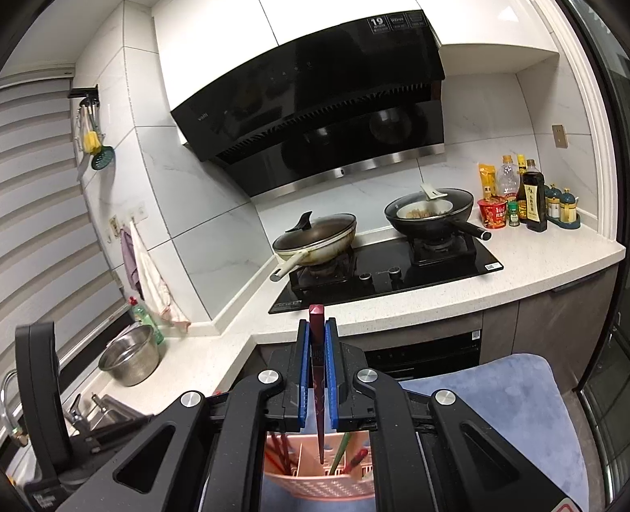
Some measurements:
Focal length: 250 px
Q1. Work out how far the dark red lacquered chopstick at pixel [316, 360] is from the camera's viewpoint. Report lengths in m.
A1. 0.117 m.

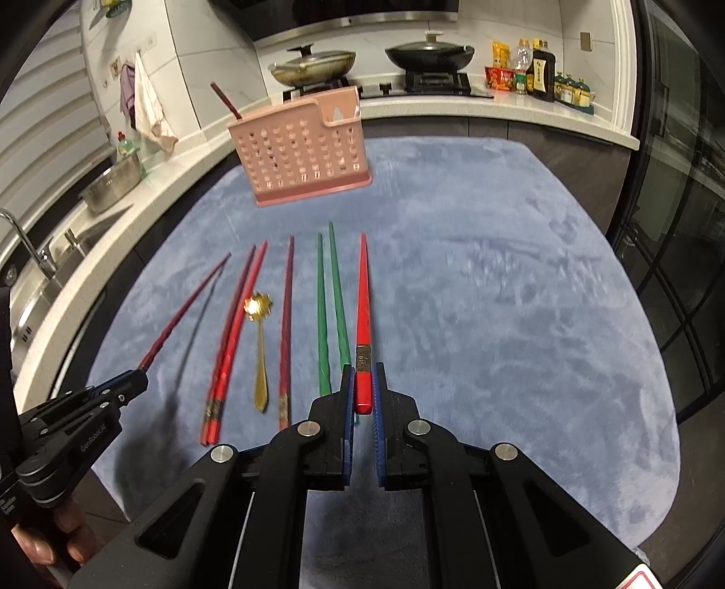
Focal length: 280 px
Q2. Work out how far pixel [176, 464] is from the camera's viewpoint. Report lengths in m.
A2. 0.172 m.

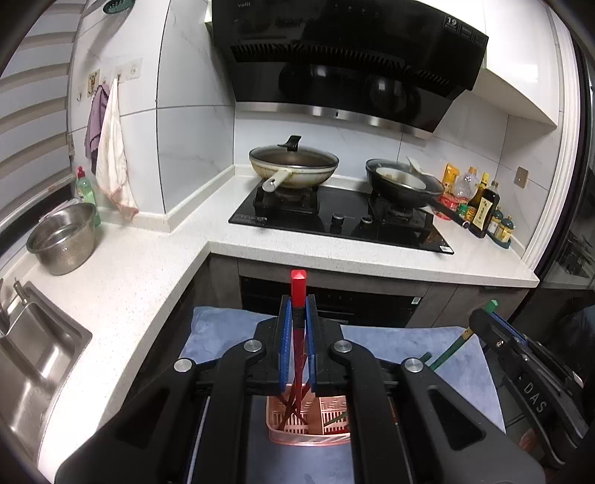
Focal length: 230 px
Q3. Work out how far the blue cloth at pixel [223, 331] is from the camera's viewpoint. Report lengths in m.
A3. 0.427 m.

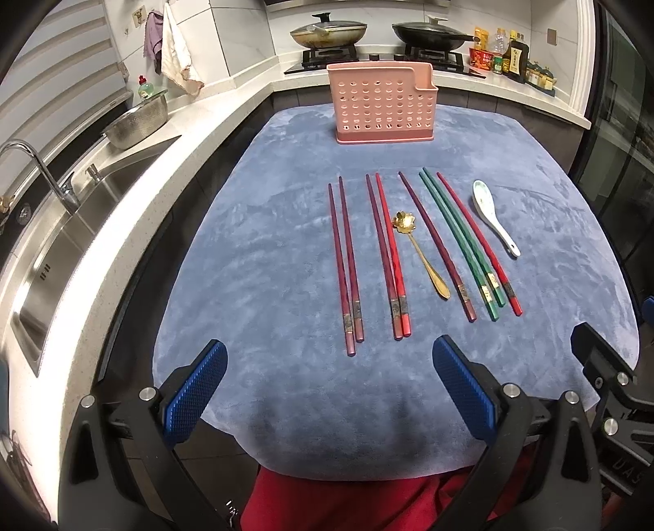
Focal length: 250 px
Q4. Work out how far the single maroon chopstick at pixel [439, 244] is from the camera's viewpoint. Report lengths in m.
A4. 0.268 m.

